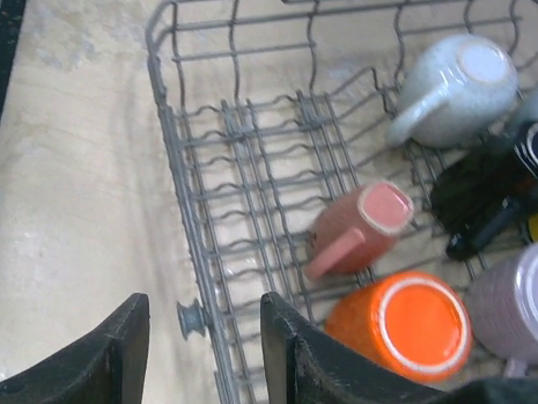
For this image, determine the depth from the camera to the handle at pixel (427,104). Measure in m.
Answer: Depth: 0.407 meters.
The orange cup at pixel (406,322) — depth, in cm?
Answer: About 33.0 centimeters.
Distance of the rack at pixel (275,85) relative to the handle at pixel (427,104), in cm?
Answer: 16.0 centimeters or so.
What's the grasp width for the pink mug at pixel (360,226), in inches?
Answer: About 2.3 inches.
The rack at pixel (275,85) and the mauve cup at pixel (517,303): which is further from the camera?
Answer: The rack, I'd say.
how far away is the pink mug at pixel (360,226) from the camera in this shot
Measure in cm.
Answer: I'd estimate 35.4 centimeters.
